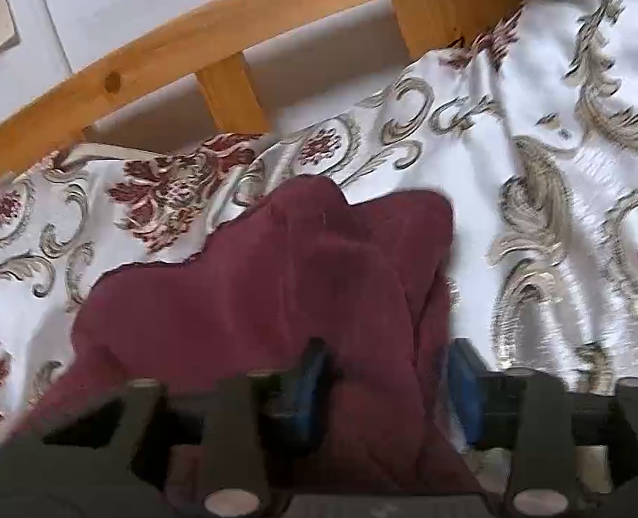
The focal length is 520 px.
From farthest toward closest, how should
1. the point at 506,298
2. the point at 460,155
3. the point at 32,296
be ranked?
1. the point at 32,296
2. the point at 460,155
3. the point at 506,298

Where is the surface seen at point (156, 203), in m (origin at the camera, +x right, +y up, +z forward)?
(-0.147, 0.048, 0.455)

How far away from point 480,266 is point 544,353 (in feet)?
0.164

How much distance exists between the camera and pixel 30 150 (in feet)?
1.681

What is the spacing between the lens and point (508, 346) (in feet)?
0.618

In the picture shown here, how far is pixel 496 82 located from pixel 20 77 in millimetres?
554

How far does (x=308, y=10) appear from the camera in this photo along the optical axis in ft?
1.375

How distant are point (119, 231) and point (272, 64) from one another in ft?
0.673

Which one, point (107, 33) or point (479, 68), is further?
point (107, 33)

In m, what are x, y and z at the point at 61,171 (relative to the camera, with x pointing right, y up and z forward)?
(-0.266, 0.084, 0.486)

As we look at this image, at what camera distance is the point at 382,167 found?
0.326m

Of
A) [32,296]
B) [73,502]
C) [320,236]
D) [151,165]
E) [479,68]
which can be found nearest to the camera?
[73,502]

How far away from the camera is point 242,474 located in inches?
2.58

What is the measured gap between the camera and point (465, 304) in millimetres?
207

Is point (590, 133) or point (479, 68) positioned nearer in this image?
point (590, 133)

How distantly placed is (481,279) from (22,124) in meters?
0.516

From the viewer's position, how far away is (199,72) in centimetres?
45.6

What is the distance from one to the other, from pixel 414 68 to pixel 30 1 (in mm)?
461

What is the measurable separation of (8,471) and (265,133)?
1.408ft

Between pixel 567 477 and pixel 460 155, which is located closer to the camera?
pixel 567 477

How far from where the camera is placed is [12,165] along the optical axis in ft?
1.713

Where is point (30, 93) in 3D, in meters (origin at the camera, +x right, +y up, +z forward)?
(-0.362, 0.193, 0.553)

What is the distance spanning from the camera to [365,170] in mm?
339
